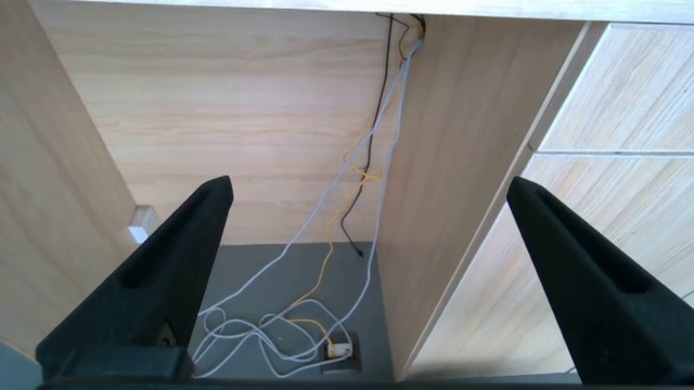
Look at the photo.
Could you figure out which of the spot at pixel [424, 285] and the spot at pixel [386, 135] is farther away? The more distant is the spot at pixel [386, 135].
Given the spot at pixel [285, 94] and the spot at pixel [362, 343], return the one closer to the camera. I'd say the spot at pixel [285, 94].
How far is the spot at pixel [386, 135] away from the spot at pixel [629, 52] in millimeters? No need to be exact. Roughly 673 mm in a straight line.
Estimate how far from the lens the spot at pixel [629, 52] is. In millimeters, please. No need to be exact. Roughly 286 mm from the viewpoint.
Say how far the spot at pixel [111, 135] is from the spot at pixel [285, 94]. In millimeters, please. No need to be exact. Approximately 460 mm.
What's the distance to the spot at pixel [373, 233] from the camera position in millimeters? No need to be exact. Around 1249 mm.
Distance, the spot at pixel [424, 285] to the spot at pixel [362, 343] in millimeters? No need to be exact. Looks like 427 mm.
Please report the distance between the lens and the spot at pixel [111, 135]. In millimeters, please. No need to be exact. Looks like 914 mm.
